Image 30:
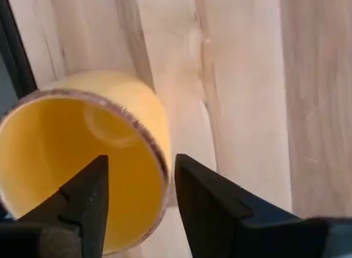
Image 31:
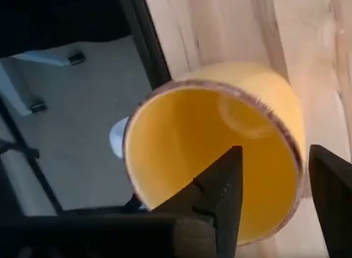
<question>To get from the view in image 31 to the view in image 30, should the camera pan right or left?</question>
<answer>Right.</answer>
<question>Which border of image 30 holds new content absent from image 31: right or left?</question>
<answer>Right.</answer>
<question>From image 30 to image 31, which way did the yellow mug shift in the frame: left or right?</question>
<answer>Right.</answer>
